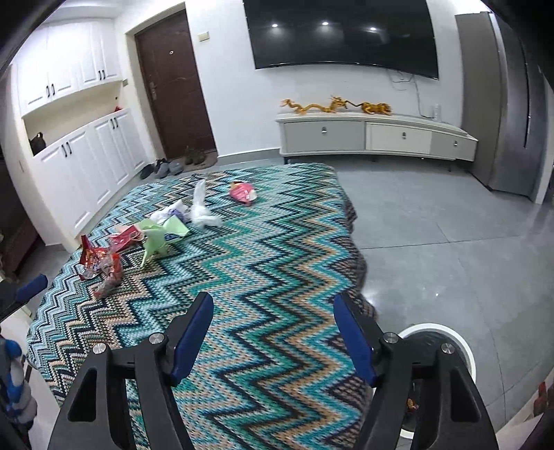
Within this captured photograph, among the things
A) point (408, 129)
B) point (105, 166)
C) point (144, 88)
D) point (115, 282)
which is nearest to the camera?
point (115, 282)

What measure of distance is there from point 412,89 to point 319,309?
6.589 ft

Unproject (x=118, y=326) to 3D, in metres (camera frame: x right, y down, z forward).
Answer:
(-0.199, 0.110, 0.202)

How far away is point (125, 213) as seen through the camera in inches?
17.33

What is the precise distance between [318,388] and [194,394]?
0.109 metres

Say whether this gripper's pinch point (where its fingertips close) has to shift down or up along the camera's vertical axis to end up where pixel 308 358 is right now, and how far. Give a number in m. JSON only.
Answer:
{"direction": "down", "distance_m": 0.064}

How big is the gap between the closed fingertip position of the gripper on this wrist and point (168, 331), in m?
0.070

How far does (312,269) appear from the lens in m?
0.233

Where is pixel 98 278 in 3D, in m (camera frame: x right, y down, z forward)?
(-0.308, 0.065, 0.277)

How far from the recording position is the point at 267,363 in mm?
162

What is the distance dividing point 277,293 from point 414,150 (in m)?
1.727

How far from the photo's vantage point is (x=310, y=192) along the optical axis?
0.359 meters

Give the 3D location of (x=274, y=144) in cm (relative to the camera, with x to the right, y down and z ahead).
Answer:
(0.6, -82.9, 170.0)

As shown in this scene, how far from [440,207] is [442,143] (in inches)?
28.18

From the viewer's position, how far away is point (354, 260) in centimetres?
24.0

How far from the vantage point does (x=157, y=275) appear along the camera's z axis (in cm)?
26.4

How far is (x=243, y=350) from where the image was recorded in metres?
0.175

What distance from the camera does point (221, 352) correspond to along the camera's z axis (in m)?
0.175

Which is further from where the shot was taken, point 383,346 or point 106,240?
point 106,240

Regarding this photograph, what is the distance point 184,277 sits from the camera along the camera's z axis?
0.253 metres

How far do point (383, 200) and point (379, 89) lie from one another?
3.352 ft

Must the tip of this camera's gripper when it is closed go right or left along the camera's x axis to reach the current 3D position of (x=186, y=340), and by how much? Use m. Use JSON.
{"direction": "left", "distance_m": 0.036}

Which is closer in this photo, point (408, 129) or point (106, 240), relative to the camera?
point (106, 240)

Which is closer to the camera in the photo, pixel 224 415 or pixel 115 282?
pixel 224 415

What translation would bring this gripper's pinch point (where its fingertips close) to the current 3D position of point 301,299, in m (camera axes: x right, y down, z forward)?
(0.027, 0.022, 0.077)

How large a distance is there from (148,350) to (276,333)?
13.8 cm

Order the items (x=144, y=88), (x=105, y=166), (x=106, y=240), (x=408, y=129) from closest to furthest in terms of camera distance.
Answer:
(x=106, y=240), (x=408, y=129), (x=105, y=166), (x=144, y=88)
